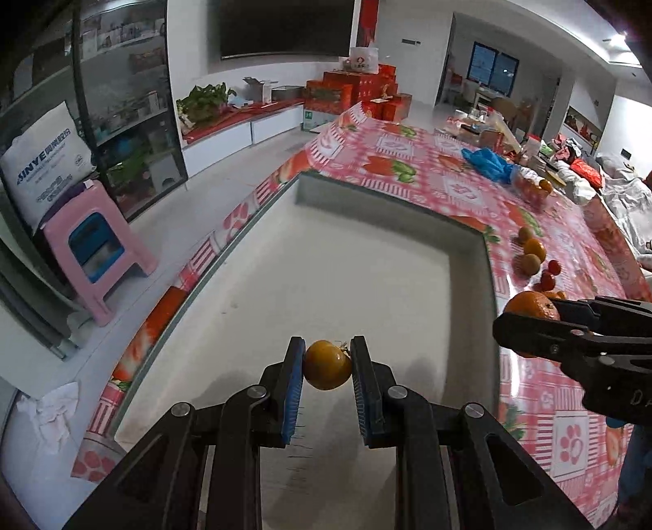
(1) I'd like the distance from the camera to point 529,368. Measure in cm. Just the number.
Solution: 16.2
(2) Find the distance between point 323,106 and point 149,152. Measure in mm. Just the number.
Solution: 1404
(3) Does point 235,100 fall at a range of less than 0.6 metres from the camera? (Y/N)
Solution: N.
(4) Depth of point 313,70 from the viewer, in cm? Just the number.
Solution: 208.8
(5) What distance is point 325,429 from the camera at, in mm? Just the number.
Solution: 130
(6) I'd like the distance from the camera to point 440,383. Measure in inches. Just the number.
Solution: 6.1
